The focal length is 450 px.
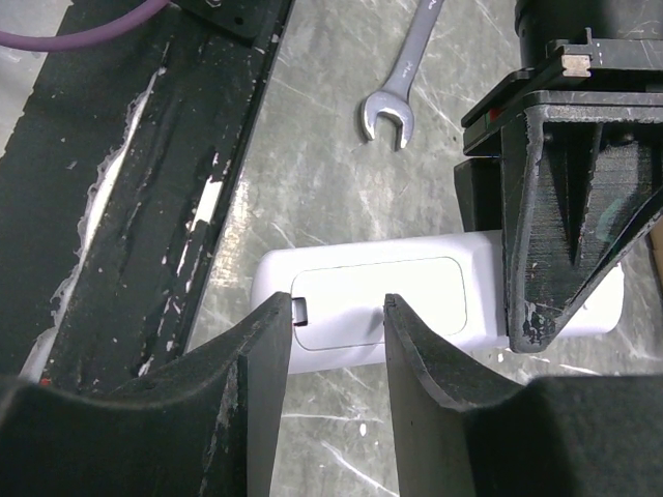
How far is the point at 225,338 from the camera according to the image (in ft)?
0.340

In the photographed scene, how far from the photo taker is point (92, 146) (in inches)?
10.69

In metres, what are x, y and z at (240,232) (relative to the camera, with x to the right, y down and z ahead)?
(-0.061, -0.011, 0.306)

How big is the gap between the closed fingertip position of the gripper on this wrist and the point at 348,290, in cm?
0.9

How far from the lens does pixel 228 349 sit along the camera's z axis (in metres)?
0.096

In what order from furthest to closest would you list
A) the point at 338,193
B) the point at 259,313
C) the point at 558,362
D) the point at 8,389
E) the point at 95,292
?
1. the point at 558,362
2. the point at 338,193
3. the point at 95,292
4. the point at 259,313
5. the point at 8,389

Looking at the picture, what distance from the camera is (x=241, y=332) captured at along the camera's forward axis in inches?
4.19

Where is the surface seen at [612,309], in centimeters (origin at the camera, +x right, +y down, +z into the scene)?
(10.8, 2.3, 16.7)

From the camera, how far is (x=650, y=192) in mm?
153

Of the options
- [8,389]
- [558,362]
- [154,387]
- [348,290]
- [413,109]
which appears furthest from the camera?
[558,362]

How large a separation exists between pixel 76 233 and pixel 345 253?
18.2 cm

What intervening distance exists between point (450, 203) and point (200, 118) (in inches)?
8.30

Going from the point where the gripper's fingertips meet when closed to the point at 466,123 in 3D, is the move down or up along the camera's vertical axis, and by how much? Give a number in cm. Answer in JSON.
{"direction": "up", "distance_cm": 7.2}

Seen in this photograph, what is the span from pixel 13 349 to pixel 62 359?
0.076ft

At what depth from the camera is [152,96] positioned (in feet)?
0.952

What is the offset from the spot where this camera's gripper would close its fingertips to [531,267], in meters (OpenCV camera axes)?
(0.067, -0.011, 0.001)

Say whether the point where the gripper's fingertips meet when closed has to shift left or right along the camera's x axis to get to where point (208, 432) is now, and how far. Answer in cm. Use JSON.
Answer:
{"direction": "left", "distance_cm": 2.0}

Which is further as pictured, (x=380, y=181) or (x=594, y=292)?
(x=380, y=181)

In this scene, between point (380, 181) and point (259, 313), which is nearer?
point (259, 313)

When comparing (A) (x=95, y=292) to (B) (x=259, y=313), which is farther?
(A) (x=95, y=292)

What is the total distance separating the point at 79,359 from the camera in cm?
25.5

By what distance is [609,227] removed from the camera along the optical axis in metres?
0.153

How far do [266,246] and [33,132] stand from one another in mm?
149

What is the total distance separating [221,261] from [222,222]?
1.03 inches

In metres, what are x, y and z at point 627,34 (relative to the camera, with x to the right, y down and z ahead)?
(0.104, -0.075, 0.151)

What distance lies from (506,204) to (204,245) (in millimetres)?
201

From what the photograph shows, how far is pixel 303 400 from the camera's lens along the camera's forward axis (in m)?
0.307
